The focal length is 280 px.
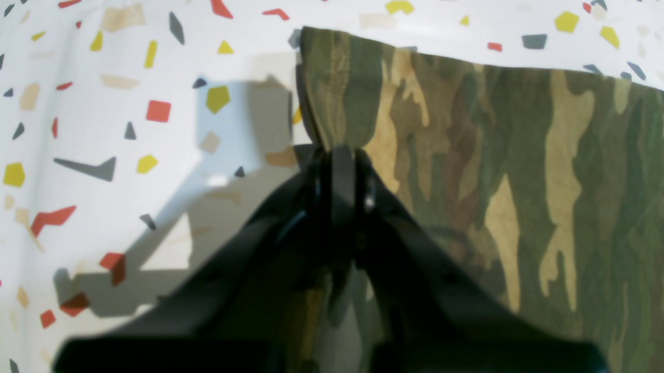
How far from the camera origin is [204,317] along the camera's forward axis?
5.3cm

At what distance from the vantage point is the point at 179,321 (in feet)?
0.17

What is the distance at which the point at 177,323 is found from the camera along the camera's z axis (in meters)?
0.05

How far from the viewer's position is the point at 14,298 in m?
0.11

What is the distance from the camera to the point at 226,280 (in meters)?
0.06

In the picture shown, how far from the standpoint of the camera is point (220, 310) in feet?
0.18
